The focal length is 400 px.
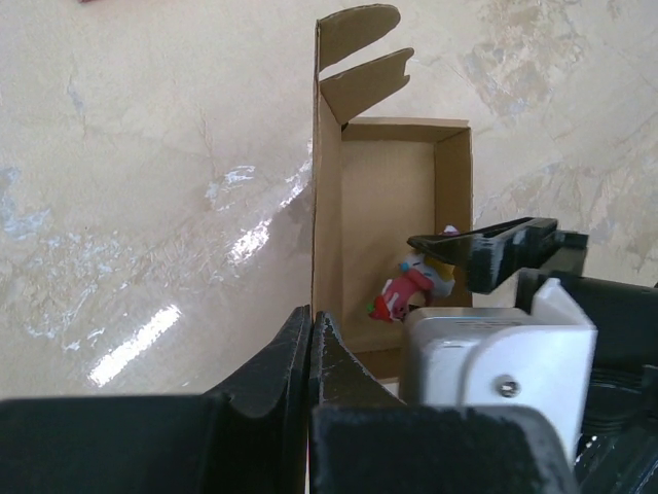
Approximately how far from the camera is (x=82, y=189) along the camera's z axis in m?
0.300

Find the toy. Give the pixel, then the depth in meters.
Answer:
(404,294), 0.257 meters

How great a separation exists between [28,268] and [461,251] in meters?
0.300

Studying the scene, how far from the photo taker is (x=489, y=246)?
0.153 metres

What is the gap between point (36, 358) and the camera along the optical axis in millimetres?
284

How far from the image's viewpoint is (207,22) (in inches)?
13.02

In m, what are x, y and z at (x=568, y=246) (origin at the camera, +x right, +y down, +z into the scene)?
(0.116, -0.002, 0.199)

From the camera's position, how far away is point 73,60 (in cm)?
30.7

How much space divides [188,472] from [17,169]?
1.156 feet

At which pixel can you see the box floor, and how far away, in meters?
(386, 216), 0.326 meters

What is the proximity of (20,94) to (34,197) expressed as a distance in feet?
0.259

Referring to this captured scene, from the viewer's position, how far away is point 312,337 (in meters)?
0.114

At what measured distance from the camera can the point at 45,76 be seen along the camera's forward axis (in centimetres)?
30.2

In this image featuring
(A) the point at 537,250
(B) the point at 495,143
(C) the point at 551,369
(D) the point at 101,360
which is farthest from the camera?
(B) the point at 495,143

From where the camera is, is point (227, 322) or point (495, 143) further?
point (495, 143)

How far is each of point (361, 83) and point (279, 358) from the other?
0.154 m

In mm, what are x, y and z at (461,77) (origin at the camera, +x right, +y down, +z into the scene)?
(118, -162, 374)

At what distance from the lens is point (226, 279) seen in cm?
31.5

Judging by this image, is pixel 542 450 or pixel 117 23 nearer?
pixel 542 450
